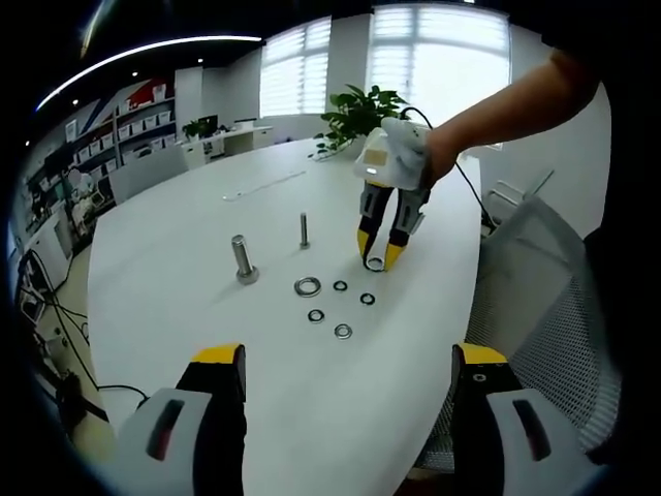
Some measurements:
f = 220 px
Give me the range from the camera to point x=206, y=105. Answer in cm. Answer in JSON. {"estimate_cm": 320.4}
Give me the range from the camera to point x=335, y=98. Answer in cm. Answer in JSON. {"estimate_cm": 84.9}
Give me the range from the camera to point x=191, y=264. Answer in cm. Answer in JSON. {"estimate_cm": 30.2}
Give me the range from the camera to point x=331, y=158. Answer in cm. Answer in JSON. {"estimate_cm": 91.1}
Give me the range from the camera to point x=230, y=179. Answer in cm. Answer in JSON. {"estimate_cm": 65.6}
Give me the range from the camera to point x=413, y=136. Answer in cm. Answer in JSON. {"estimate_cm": 17.3}
